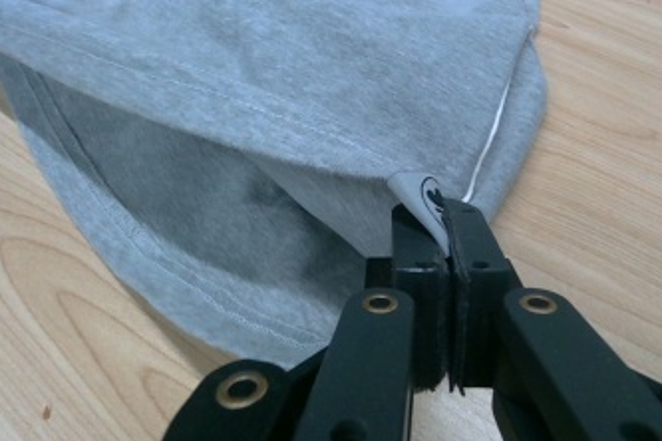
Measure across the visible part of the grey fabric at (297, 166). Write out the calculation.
Physical size ≈ 21.7 cm
Edges: (42, 166), (517, 166)
Size in the image = 517 − 42 = 475 px
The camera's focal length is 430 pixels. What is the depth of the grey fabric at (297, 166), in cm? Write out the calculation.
Depth = focal length × physical size ÷ size in the image = 430 × 21.7 ÷ 475 = 19.6 cm
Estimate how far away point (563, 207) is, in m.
0.196
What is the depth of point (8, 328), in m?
0.157
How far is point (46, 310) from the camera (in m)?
0.161
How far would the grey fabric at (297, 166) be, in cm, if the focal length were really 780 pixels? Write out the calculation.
Depth = focal length × physical size ÷ size in the image = 780 × 21.7 ÷ 475 = 35.6 cm
